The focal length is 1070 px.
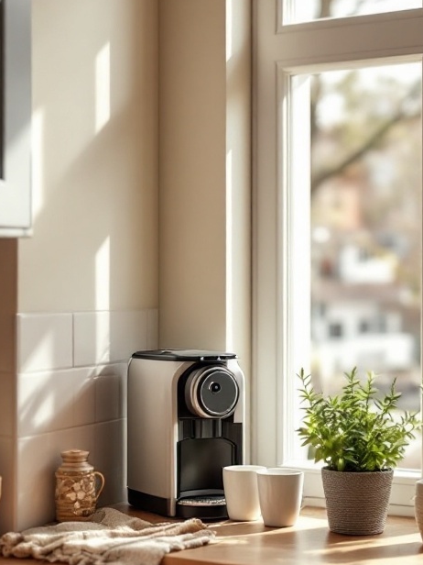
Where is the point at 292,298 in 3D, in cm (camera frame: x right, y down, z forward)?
(19, 4, 258)

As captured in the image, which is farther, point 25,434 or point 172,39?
point 172,39

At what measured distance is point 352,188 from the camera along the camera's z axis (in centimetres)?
607

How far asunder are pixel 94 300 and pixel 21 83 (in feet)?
1.91

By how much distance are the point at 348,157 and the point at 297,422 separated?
2512mm

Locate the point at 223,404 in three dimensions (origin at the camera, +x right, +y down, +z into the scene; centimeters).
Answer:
(3, 26, 227)

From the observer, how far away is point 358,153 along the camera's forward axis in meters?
4.85

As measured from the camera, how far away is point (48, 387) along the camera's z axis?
2164mm

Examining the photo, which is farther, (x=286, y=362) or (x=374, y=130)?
(x=374, y=130)

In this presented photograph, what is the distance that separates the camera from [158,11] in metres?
2.59

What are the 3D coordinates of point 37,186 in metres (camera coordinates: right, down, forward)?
(-0.35, -0.19, 2.16)

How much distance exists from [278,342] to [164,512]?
530mm

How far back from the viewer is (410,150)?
4.35m

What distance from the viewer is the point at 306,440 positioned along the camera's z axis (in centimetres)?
221

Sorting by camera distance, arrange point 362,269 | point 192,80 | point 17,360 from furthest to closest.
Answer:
point 362,269, point 192,80, point 17,360

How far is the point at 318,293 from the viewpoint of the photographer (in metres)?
2.71

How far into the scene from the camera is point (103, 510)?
224 cm

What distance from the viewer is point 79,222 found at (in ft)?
7.49

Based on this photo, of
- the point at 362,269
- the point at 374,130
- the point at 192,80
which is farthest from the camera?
the point at 362,269

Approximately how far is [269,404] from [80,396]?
1.68 feet

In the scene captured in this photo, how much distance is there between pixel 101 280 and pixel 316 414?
1.82 feet

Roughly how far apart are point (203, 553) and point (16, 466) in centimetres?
42

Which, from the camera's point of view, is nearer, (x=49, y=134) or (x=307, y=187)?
(x=49, y=134)
